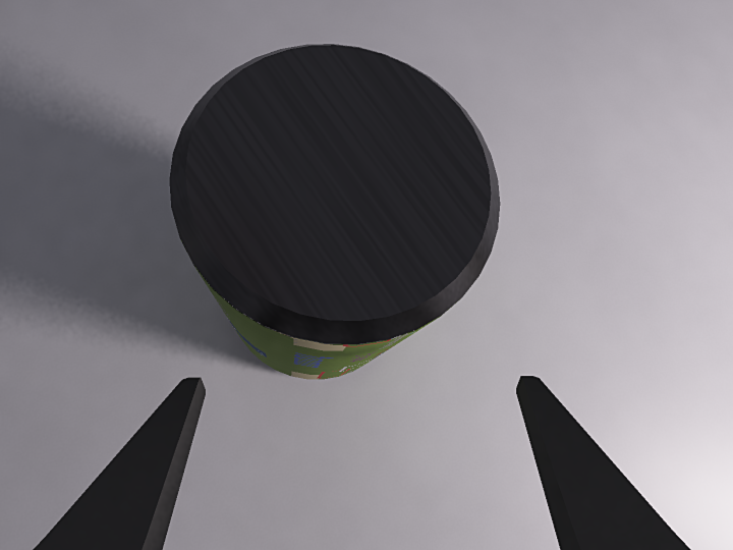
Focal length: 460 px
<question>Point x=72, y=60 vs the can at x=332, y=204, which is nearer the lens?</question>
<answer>the can at x=332, y=204</answer>
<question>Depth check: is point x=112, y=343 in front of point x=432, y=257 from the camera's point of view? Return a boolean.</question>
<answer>false</answer>
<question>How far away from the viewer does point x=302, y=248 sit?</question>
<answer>9.3 cm</answer>
